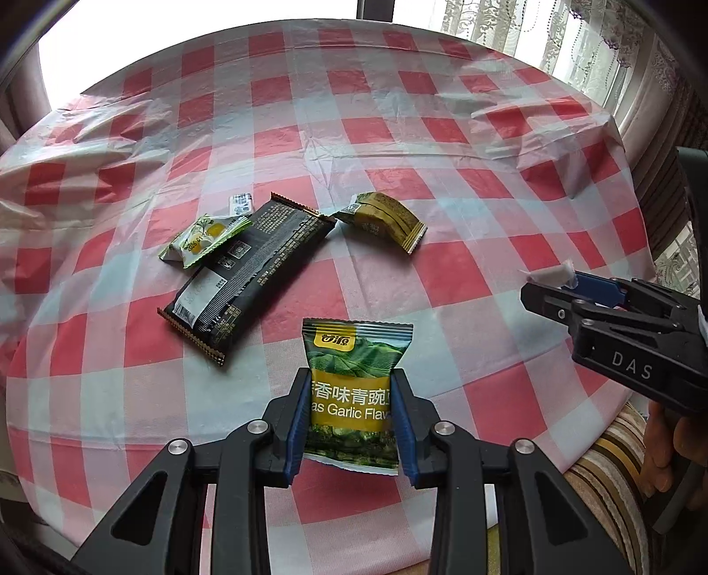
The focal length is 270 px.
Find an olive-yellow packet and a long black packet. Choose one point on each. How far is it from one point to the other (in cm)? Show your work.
Olive-yellow packet: at (383, 219), depth ≈ 18.7 cm
Long black packet: at (248, 270), depth ≈ 17.0 cm
Offset across the image ≈ 9.8 cm
Depth offset = 18.7 - 17.0 = 1.7 cm
Straight-line distance = √(offset across the image² + depth offset²) = √(9.8² + 1.7²) = 9.9 cm
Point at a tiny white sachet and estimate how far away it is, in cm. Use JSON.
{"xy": [241, 204], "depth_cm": 20.2}
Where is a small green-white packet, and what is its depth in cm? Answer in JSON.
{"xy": [202, 237], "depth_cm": 17.0}
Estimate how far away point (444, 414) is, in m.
0.146
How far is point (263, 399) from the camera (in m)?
0.146
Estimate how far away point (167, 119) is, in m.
0.258
